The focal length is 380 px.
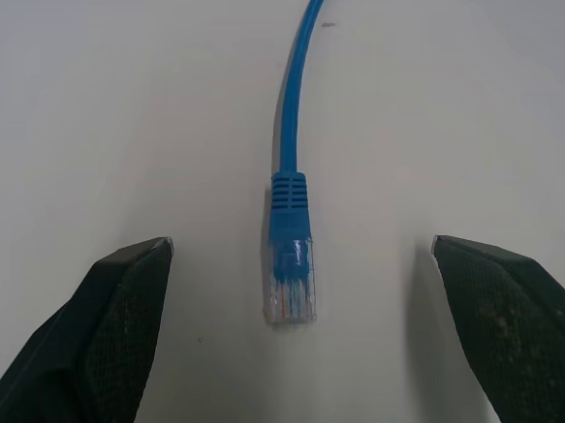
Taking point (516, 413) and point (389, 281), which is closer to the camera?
point (516, 413)

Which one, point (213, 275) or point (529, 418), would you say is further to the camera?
point (213, 275)

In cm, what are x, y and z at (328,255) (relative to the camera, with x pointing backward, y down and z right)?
(-10.6, 1.2, 1.2)

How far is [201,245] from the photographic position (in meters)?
0.105

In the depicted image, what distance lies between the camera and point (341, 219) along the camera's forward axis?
4.37 inches

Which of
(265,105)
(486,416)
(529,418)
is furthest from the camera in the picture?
(265,105)

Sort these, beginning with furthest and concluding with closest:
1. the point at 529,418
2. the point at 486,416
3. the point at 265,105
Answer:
the point at 265,105 → the point at 486,416 → the point at 529,418

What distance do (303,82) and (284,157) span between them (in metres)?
0.035

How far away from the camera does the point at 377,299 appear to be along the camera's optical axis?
10.2 centimetres

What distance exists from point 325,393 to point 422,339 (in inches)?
1.15

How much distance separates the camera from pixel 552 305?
0.208 ft

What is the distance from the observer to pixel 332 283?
0.335 ft

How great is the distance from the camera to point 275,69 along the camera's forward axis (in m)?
0.137

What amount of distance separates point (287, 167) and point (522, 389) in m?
0.076

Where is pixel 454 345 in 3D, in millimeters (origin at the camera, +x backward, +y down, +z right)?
(-98, 35, 44)

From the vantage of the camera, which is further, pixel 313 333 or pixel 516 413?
pixel 313 333

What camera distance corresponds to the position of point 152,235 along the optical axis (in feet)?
0.346

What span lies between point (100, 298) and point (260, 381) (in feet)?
0.148

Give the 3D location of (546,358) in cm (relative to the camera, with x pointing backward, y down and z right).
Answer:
(-6.2, 2.4, 4.3)

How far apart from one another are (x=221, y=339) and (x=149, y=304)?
2.0 cm

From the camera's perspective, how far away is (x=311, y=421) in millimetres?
87

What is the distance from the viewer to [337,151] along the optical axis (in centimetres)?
12.2
